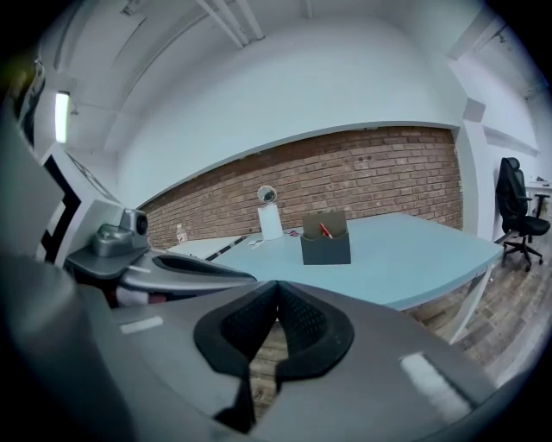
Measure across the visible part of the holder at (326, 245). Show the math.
Actual size ≈ 15.2 cm
Edge pixels: (300, 240), (348, 237)
Apparent size = sqrt((348 - 300)^2 + (240 - 237)^2) = 48 px
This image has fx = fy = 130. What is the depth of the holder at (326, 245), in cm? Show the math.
Depth = focal length * actual size / apparent size = 130 * 15.2 / 48 = 41.2 cm
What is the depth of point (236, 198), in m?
1.111
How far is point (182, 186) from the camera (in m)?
1.284
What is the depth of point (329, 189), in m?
0.899
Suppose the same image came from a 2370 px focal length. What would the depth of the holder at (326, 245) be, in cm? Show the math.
Depth = focal length * actual size / apparent size = 2370 * 15.2 / 48 = 750.5 cm
